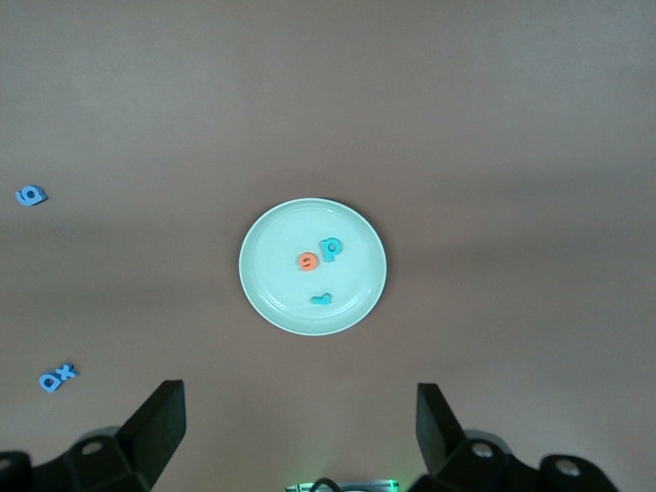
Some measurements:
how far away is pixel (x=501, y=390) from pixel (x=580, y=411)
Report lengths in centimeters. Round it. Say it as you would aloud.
fourteen centimetres

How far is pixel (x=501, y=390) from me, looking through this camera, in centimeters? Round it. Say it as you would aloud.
sixty-one centimetres

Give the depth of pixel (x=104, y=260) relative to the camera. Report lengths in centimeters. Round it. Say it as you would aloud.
fifty-seven centimetres

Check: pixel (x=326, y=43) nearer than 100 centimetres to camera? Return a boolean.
true

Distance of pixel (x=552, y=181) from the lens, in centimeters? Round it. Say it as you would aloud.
fifty-one centimetres

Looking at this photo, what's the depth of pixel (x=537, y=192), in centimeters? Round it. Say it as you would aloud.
fifty-two centimetres

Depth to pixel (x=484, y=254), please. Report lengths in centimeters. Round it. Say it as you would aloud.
fifty-five centimetres

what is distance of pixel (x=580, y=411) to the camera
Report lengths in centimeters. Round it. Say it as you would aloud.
sixty-two centimetres

